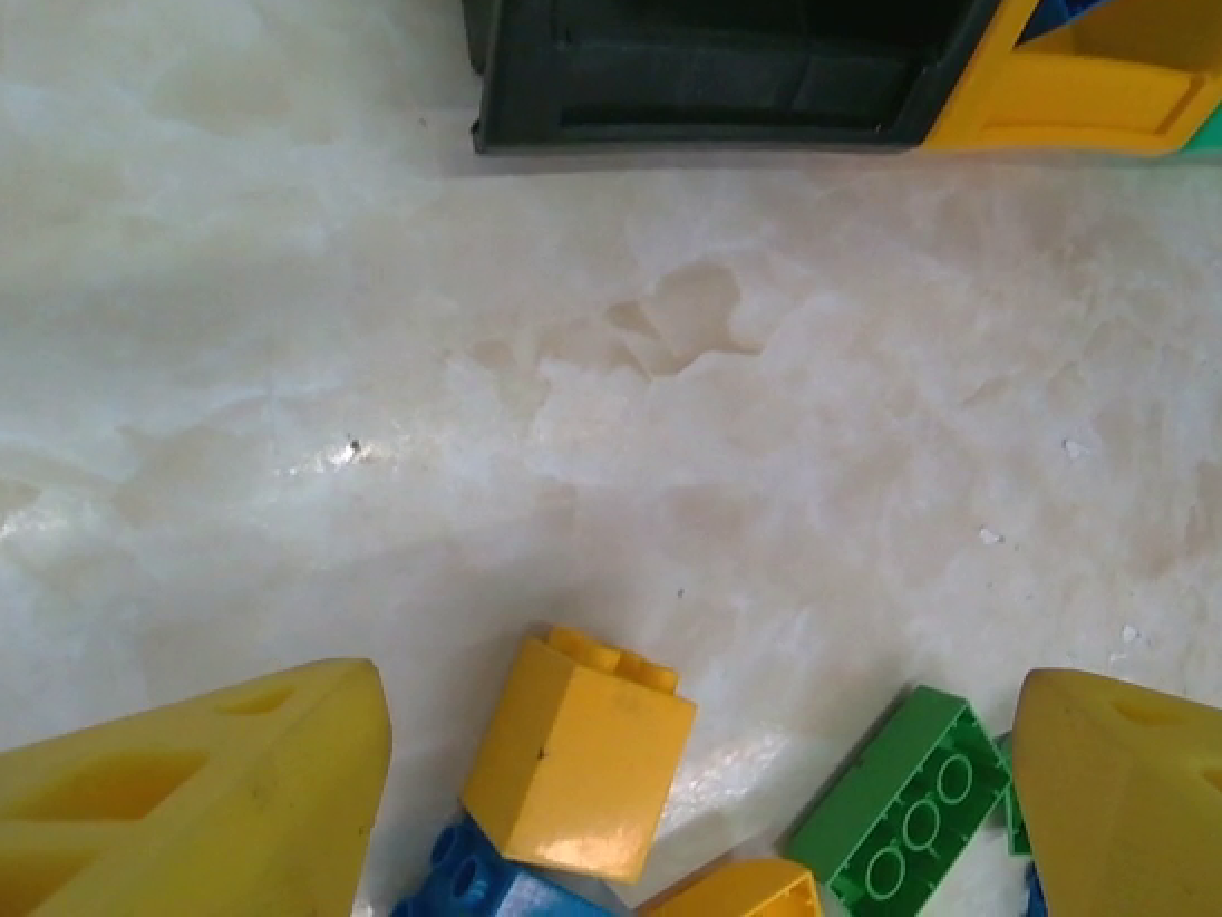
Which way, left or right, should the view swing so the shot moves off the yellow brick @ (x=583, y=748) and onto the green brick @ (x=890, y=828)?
Right.
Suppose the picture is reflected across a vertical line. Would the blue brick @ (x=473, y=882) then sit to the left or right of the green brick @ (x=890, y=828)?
Right.
